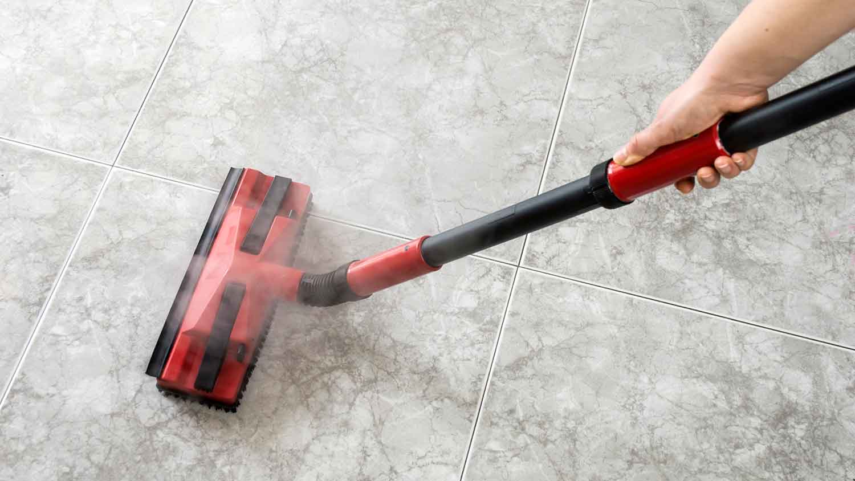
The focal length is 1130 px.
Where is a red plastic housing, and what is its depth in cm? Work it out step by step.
Location: (243, 272)
Opposite edges: (193, 395), (290, 183)
Size in the image = √((290 - 193)² + (395 - 183)²) = 233 px
Real size ≈ 28.2 cm
Distance from the camera = focal length × real size / size in the image = 1130 × 28.2 / 233 = 136.8 cm
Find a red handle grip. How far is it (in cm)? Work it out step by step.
Location: (666, 165)
Opposite edges: (611, 189), (721, 141)
Size in the image = √((721 - 611)² + (189 - 141)²) = 120 px
Real size ≈ 11.2 cm
Distance from the camera = focal length × real size / size in the image = 1130 × 11.2 / 120 = 105.5 cm
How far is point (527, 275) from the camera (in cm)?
148.3
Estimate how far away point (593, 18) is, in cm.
162.7
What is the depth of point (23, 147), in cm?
153.4
